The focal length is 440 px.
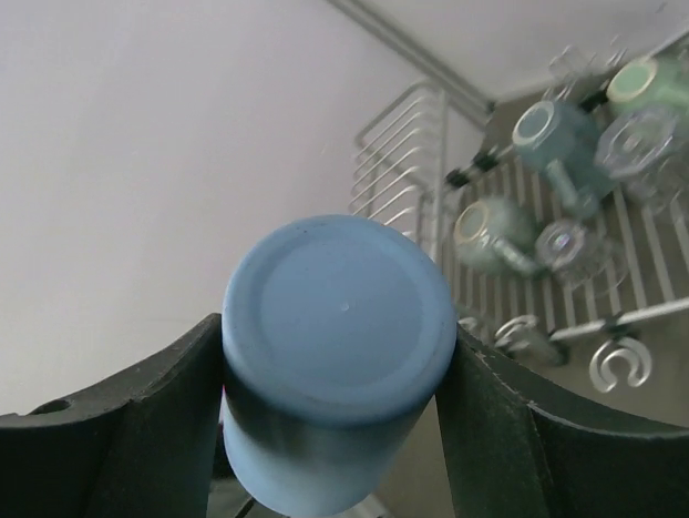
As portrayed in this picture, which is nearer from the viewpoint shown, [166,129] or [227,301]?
[227,301]

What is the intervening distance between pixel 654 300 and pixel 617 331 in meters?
0.06

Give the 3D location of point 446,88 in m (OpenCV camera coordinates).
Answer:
(0.193, -0.322, 0.820)

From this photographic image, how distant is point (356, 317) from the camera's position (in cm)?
10.9

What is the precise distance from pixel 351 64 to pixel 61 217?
20.13 inches

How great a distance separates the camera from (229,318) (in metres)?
0.11

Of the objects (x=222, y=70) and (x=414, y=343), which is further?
(x=222, y=70)

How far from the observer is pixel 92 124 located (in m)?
0.59

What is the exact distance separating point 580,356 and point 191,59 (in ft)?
2.11

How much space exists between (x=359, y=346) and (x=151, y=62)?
65.4cm

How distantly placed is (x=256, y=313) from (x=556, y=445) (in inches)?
2.79

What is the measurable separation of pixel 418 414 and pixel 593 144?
0.45m

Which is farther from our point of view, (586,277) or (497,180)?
(497,180)

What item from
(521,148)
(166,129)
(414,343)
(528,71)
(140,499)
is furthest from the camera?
(528,71)

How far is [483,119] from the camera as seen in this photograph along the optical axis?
82.8 cm

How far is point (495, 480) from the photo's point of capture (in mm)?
84

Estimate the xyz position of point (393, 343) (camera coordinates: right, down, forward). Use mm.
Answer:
(12, 21, 107)

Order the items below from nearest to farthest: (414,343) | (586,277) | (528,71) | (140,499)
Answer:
(140,499), (414,343), (586,277), (528,71)

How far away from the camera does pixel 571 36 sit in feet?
2.05

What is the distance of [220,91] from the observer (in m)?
0.66

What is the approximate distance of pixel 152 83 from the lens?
0.62 m

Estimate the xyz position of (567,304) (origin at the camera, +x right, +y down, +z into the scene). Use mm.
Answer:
(244, 50, 472)

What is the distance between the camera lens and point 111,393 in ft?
0.27
